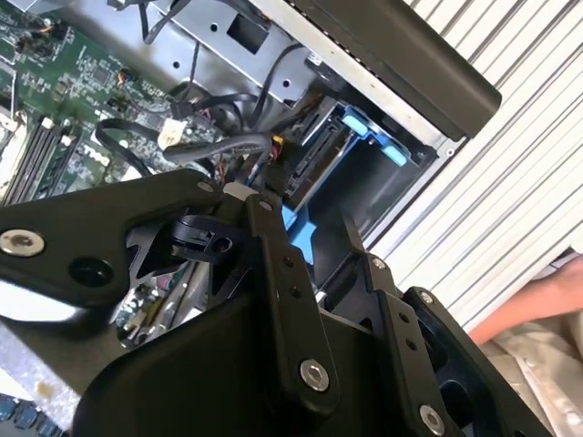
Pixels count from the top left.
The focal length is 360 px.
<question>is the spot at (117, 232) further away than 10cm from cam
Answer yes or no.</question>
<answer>no</answer>
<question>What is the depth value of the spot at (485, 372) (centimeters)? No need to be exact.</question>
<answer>9cm</answer>
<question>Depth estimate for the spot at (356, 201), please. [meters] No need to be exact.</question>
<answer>0.29m</answer>
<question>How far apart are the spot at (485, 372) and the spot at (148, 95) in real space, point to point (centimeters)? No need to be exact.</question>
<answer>34cm</answer>
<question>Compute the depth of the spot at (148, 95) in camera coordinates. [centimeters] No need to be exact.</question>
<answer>33cm</answer>
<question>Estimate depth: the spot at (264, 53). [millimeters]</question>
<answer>250mm</answer>
